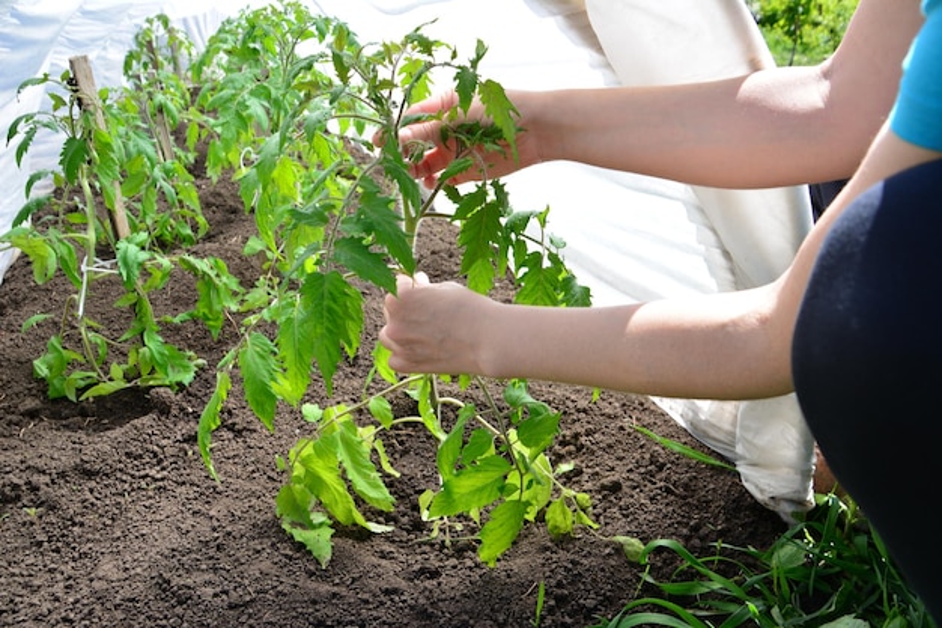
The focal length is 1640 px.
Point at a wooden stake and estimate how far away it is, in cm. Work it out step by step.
Location: (100, 122)
Endpoints: (79, 56), (125, 237)
Span in pixels = √((125 - 79)² + (237 - 56)²) = 187 px
Physical span ≈ 23.3 cm
Distance = focal length · physical span / span in pixels = 1640 · 23.3 / 187 = 204.3 cm
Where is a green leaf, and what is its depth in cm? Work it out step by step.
Location: (333, 320)
Endpoints: (330, 273), (331, 393)
Span in pixels = √((331 - 330)² + (393 - 273)²) = 120 px
Physical span ≈ 9.3 cm
Distance = focal length · physical span / span in pixels = 1640 · 9.3 / 120 = 127.1 cm
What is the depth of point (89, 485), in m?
1.73
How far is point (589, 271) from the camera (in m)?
2.09
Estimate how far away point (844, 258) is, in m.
1.02
